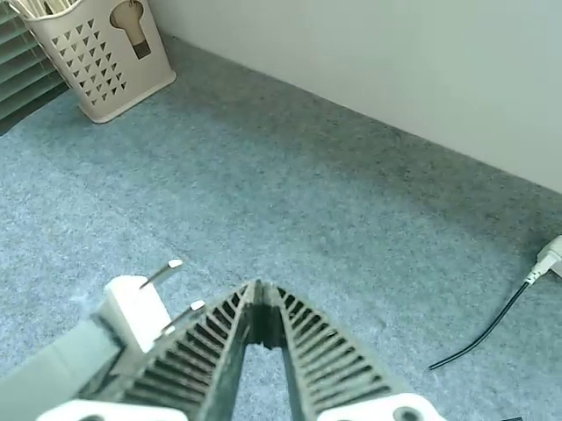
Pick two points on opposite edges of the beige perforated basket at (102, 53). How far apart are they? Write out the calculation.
Physical span ≈ 14.0 cm
Edges: (60, 73), (152, 17)
Span in the image = √((152 - 60)² + (73 - 17)²) = 108 px
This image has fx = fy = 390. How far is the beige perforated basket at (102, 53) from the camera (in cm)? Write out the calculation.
Distance from the camera = focal length × physical span / span in the image = 390 × 14.0 / 108 = 50.6 cm
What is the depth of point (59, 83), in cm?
62.6
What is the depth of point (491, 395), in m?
0.336
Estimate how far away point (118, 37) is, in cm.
51.4
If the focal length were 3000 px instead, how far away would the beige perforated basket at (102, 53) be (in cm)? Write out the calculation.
Distance from the camera = focal length × physical span / span in the image = 3000 × 14.0 / 108 = 388.9 cm
